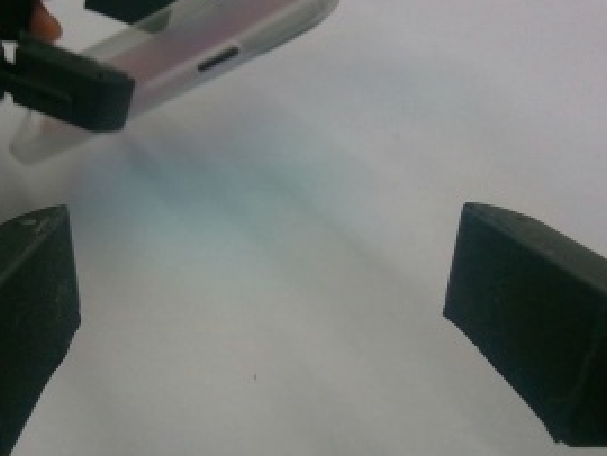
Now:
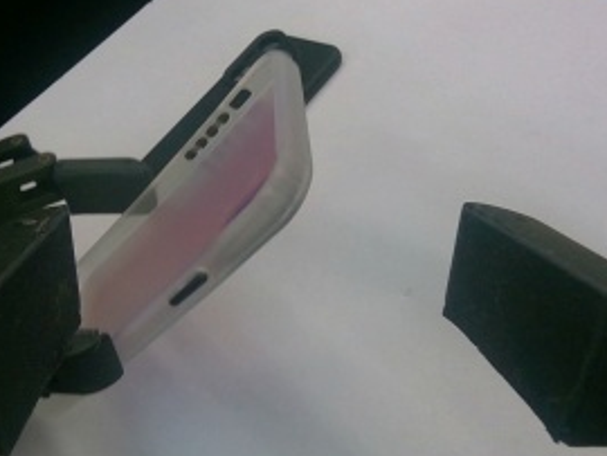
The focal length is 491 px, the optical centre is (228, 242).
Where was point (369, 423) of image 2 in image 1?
[347, 246]
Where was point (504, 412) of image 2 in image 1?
hidden
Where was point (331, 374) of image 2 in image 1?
[314, 205]
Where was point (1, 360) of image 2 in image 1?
on the gripper
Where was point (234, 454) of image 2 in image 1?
[212, 274]
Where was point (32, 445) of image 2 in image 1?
hidden
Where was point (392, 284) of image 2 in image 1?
[381, 130]
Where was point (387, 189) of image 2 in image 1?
[386, 51]
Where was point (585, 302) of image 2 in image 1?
on the gripper
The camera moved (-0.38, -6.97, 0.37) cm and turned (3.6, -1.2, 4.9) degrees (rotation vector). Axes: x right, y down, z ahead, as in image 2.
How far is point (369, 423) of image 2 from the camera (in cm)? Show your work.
Same point in image 1: (347, 246)
Lens distortion: small
Corrected for the turn = (347, 246) rotated by (-3.6, 1.2, -4.9) degrees = (359, 266)
Disparity in y = 266 - 423 = -157 px
Pixels from centre = 266 - 242 = 24 px
Depth = (focal length · move down - pixels from centre · move ahead) / disparity = (491 · (-6.97) - 24 · 0.37) / (-157) = (-3422.27 - 8.88) / (-157) = -3431.15 / (-157) = 21.9 cm
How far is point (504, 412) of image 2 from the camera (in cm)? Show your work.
Same point in image 1: hidden, so can't triangulate
Depth by eye ≈ 20.0 cm
